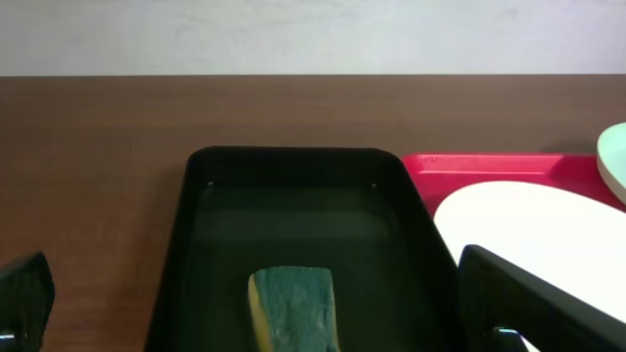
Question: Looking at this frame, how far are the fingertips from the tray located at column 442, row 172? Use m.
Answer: ~0.363 metres

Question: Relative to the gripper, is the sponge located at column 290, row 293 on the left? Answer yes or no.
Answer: no

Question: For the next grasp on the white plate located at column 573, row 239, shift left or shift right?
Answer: right

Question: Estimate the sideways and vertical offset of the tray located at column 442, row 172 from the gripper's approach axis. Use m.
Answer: 0.184 metres right / 0.150 metres down

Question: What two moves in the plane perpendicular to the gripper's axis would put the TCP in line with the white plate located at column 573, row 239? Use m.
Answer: 0.255 metres right / 0.156 metres down

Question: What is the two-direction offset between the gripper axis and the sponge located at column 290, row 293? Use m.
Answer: 0.021 metres right / 0.132 metres down

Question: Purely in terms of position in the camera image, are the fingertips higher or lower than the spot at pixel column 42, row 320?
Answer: higher

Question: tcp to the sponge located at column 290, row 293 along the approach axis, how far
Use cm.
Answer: ~11.1 centimetres

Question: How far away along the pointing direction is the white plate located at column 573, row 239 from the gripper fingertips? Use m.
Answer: ~0.184 metres

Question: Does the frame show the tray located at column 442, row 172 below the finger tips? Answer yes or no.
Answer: no

